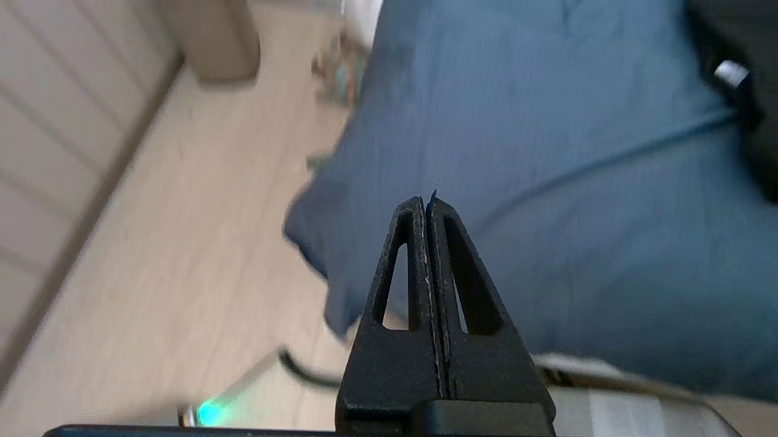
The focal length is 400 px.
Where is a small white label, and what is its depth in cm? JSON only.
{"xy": [628, 416], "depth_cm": 56.5}
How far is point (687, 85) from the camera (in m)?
0.364
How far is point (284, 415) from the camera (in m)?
0.792
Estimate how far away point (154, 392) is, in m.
0.804
